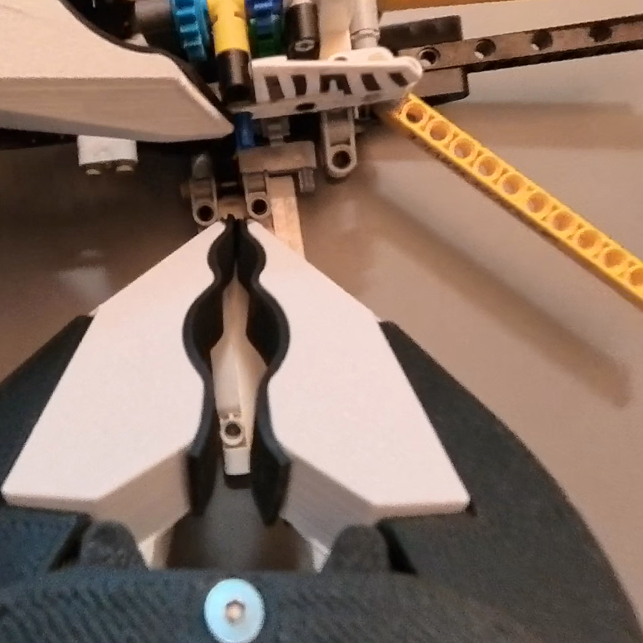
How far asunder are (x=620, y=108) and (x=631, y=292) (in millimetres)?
78

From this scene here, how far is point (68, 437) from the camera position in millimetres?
69

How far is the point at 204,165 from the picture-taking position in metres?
0.138

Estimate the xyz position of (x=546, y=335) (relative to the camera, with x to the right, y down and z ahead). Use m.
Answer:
(0.068, 0.003, 0.173)

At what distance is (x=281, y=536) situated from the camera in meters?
0.155

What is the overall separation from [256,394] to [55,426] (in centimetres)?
8.0

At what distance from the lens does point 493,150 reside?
0.173m

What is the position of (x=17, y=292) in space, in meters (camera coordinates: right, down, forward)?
(-0.097, -0.009, 0.143)

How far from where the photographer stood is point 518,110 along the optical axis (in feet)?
0.574

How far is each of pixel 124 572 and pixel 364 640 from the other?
0.025 m

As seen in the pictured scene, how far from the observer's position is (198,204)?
0.142 m

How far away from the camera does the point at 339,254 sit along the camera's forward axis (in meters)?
0.162

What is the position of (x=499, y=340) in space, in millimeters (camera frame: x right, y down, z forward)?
(54, 5, 170)

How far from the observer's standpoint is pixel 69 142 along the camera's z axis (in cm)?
14.7

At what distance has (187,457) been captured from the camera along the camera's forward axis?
2.75 inches
